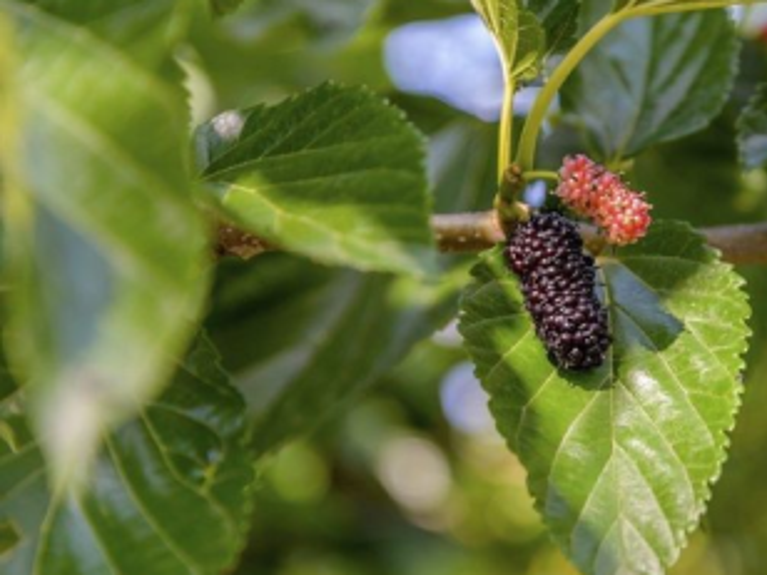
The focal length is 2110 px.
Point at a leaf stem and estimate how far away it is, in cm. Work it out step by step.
Pixel: (559, 83)
Edge pixels: (516, 160), (621, 11)
Apparent size = sqrt((621 - 516)^2 + (160 - 11)^2) = 182 px
Real size: about 2.6 cm
Depth = focal length * real size / apparent size = 2110 * 2.6 / 182 = 30.1 cm
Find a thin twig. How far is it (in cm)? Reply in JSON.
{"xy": [725, 240], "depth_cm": 34.2}
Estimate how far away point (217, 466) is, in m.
0.289
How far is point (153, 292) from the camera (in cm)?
20.1
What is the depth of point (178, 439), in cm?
29.1
